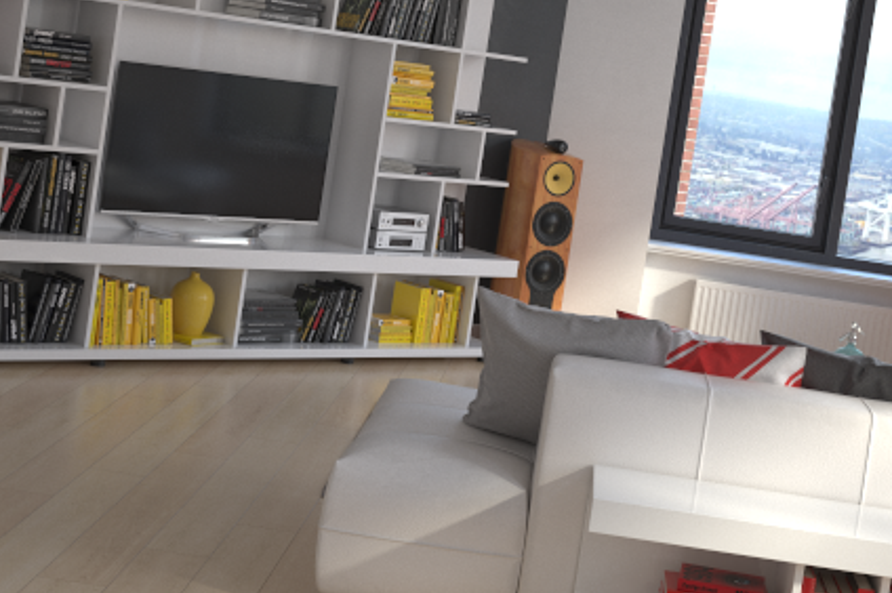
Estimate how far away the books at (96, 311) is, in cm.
742.6
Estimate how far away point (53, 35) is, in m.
7.300
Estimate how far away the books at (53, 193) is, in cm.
739.4
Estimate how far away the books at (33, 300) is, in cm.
731.8
